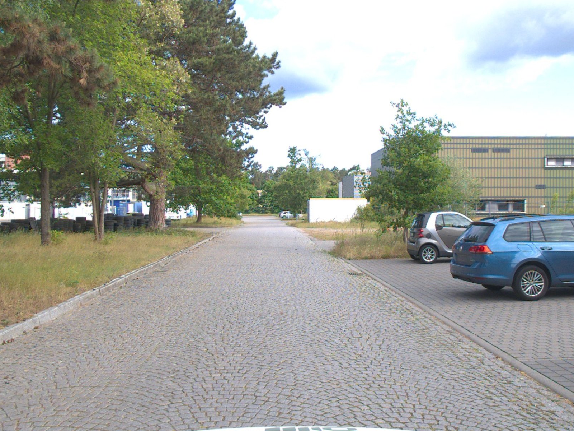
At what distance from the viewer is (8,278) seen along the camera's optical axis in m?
9.75

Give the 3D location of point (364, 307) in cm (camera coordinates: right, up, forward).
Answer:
(130, -147, 977)

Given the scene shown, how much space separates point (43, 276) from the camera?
10.4 meters

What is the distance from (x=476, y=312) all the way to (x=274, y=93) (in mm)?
26813

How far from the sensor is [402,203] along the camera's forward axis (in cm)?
2144

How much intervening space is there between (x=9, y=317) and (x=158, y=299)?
2980 mm

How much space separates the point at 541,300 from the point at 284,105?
2595 cm

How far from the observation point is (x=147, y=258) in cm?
1744

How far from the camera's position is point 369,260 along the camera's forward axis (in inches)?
782

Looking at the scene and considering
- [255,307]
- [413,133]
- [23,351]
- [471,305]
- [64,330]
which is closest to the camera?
[23,351]

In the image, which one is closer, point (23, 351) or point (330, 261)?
point (23, 351)

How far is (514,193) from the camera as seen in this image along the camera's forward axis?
7427 cm

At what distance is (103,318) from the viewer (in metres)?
8.79

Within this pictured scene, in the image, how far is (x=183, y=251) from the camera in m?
23.3

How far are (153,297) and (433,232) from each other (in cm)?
1023

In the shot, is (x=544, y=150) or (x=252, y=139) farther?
(x=544, y=150)

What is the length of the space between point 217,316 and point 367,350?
2.73 metres

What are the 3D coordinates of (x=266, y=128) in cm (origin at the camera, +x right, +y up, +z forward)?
(-130, 519, 3635)

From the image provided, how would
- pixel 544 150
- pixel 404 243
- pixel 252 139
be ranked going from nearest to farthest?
pixel 404 243 < pixel 252 139 < pixel 544 150

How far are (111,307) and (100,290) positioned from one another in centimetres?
158

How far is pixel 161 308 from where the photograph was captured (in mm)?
9540

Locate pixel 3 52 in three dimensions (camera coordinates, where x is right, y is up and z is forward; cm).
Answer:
(-425, 232, 861)

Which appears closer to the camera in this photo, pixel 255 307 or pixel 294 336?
pixel 294 336
